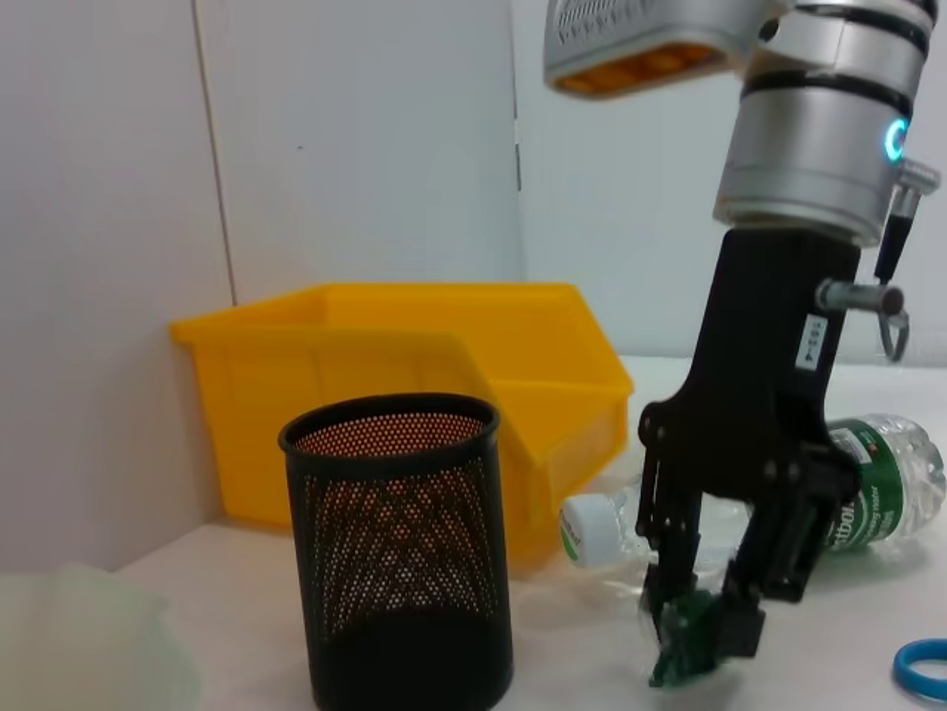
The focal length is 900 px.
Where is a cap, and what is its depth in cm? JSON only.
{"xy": [588, 529], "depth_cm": 37.8}
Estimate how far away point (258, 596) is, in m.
0.428
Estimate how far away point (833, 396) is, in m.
0.660
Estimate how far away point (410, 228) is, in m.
0.699
